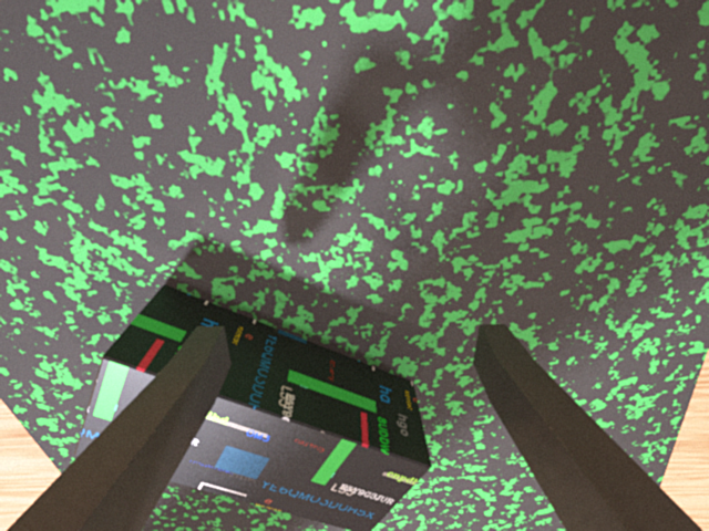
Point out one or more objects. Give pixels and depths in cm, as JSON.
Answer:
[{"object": "box", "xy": [276, 416], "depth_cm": 15.0}]

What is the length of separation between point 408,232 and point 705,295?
0.517 ft

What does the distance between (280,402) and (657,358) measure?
20.6 cm

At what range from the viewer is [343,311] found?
19.1 centimetres

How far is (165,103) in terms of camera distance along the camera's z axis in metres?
0.145

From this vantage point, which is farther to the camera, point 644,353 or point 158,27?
point 644,353

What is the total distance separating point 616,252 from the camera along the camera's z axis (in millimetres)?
179

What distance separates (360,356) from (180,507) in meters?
0.182

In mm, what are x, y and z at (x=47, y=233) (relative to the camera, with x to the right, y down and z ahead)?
(-137, -14, 168)

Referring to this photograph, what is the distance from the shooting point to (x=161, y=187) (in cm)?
16.0

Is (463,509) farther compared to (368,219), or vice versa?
(463,509)

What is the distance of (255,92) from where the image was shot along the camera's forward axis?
0.473ft

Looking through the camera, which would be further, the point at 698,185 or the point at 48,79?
the point at 698,185

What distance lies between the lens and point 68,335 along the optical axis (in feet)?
0.636

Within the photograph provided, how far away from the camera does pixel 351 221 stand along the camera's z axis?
6.65 inches

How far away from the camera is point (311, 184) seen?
161mm

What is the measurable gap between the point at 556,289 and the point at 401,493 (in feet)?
0.405

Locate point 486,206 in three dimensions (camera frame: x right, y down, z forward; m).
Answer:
(0.059, -0.026, 0.167)
